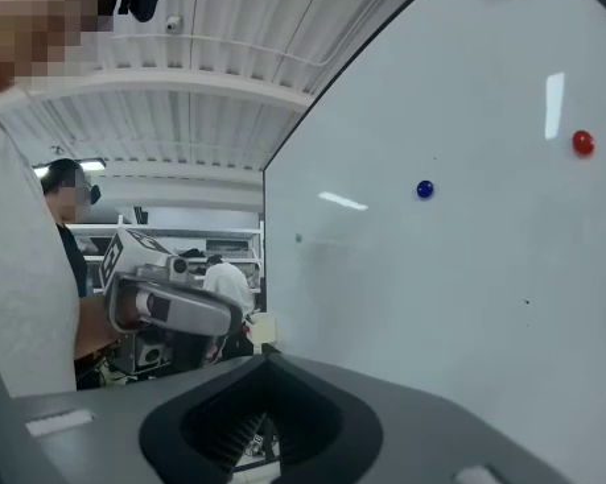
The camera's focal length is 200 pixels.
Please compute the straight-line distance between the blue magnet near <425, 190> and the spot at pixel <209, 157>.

approx. 301.5 centimetres

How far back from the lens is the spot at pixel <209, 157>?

approx. 263.6 centimetres

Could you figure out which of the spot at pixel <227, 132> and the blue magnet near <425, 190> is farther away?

the spot at pixel <227, 132>

